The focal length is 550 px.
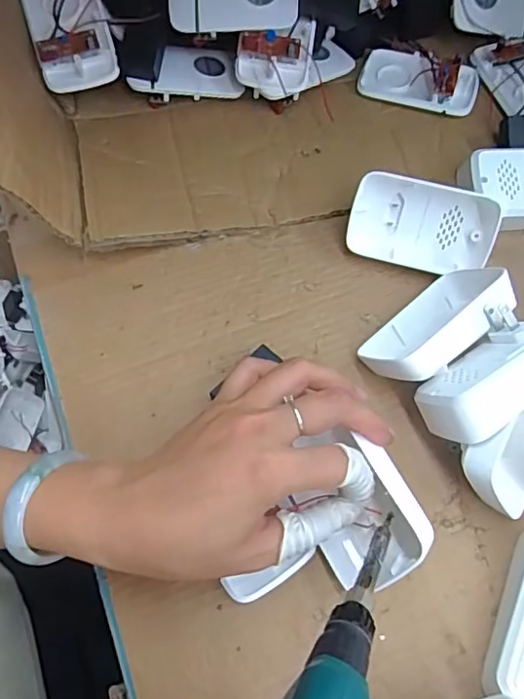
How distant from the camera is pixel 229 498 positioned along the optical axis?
0.247 metres

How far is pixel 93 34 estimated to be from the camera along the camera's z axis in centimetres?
41.2

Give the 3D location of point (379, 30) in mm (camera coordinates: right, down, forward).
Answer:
(104, -283, 489)

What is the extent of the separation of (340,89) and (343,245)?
15.9 cm

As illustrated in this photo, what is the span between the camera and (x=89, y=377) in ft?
1.192

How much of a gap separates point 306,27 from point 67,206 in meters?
0.233

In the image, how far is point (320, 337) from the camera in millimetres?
377

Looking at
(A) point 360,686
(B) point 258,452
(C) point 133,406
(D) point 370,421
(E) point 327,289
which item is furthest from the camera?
(E) point 327,289

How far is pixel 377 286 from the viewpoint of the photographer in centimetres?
39.1

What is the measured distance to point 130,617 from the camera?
30.1 centimetres

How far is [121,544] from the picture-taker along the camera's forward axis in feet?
0.842

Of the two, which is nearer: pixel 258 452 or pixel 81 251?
pixel 258 452

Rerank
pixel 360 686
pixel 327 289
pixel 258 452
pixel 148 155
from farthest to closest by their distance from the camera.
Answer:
pixel 148 155 → pixel 327 289 → pixel 258 452 → pixel 360 686

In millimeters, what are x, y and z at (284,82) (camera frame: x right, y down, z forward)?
(18, -210, 432)

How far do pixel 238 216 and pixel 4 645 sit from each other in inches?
12.47

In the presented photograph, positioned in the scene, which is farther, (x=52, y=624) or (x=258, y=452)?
(x=52, y=624)

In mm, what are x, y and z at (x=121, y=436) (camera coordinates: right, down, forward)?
(-88, 55, 345)

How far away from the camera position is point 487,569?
1.026 feet

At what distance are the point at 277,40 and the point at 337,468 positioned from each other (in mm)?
332

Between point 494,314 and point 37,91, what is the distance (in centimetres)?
36.1

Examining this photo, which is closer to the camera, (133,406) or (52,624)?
(133,406)

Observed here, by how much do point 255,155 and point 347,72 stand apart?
0.113m

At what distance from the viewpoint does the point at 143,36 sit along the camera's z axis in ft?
1.430
